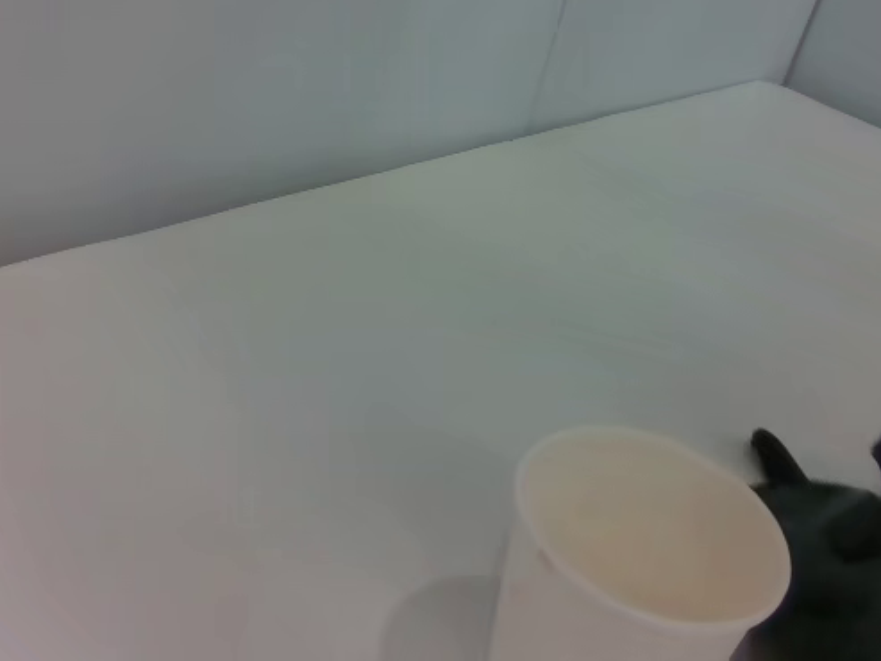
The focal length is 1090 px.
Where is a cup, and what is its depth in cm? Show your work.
Location: (644, 556)
Edges: (508, 543), (785, 543)
Size in the image = 785 - 508 = 277 px
Physical size ≈ 7.4 cm
Distance from the camera = focal length × physical size / size in the image = 1090 × 7.4 / 277 = 29.1 cm
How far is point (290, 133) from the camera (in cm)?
56.8
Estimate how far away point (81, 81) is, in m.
0.465
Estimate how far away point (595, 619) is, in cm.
26.4
